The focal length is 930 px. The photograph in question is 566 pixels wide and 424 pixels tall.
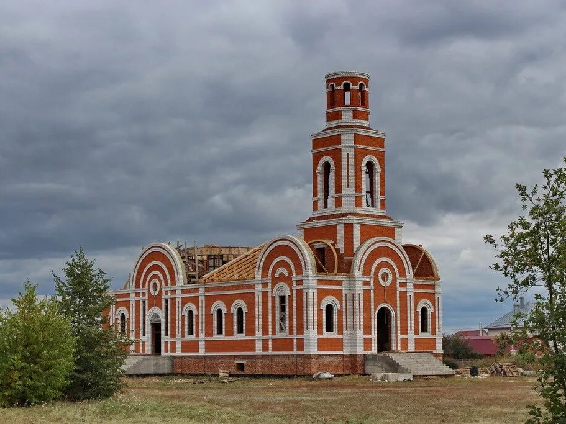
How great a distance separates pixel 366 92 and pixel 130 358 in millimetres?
23294

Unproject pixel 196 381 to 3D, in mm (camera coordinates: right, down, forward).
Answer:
(-5011, 9842, 53741)

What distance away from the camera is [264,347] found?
5591 cm

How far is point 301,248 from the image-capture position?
53965mm

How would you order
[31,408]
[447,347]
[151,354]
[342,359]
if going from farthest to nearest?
[447,347], [151,354], [342,359], [31,408]

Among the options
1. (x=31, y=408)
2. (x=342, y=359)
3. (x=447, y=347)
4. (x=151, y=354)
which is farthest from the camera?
(x=447, y=347)

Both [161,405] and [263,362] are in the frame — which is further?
[263,362]

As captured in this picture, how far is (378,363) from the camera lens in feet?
174

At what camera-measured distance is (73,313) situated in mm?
33408

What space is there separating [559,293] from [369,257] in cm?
3543

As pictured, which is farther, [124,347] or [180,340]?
[180,340]

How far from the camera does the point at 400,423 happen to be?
91.4ft

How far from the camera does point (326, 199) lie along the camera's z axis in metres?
57.8

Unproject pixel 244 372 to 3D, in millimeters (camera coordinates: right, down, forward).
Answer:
(-2357, 9848, 56667)

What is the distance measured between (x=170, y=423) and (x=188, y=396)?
11684 millimetres

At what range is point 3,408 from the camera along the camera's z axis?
29.4 metres

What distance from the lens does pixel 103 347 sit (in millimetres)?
33497

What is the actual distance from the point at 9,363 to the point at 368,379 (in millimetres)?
25502

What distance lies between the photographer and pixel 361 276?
54543 millimetres

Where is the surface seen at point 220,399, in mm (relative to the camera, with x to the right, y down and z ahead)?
(-2499, 7474, 36886)

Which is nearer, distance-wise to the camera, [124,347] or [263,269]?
[124,347]

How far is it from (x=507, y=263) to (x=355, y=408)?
13.9 meters

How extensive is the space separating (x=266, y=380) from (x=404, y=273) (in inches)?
433
